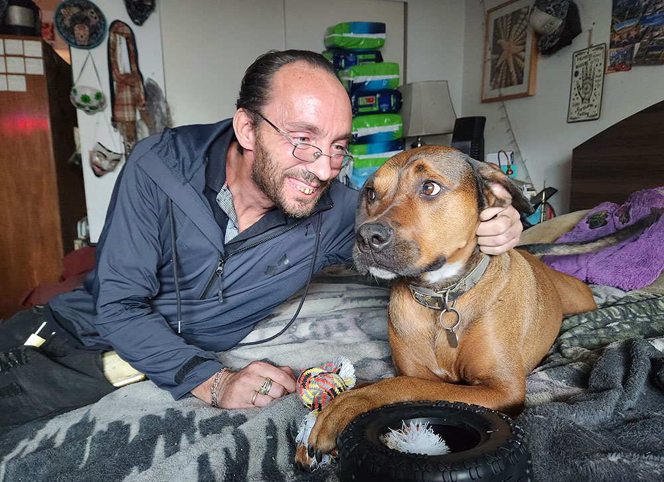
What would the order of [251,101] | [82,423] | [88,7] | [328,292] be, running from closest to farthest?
[82,423] → [251,101] → [328,292] → [88,7]

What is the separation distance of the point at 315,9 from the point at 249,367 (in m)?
5.30

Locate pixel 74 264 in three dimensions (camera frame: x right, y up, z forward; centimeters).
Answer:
(-218, -20, 394)

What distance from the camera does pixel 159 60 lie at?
207 inches

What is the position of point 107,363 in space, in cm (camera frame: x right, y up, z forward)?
(-89, -49, 186)

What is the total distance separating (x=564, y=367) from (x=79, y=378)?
1730mm

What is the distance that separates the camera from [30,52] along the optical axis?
4.22 meters

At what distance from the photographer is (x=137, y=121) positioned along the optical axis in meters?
5.25

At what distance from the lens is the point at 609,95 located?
151 inches

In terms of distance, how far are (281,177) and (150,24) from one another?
4.34m

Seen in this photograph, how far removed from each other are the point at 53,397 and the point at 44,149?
11.5 ft

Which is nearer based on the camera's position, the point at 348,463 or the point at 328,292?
the point at 348,463

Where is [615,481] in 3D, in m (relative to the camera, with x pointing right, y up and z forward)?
(0.58, -0.49, 0.96)

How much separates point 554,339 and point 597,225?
51.3 inches

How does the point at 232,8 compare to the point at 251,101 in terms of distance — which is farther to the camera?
the point at 232,8

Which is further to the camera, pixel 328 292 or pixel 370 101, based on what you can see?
pixel 370 101

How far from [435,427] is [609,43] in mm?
3984

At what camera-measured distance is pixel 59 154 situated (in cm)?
458

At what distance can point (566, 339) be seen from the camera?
1.91m

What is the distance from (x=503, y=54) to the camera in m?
5.19

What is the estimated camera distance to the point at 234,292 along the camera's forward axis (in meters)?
2.04

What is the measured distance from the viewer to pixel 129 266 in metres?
1.77

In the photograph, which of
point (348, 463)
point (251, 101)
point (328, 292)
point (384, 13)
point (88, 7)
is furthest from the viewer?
point (384, 13)
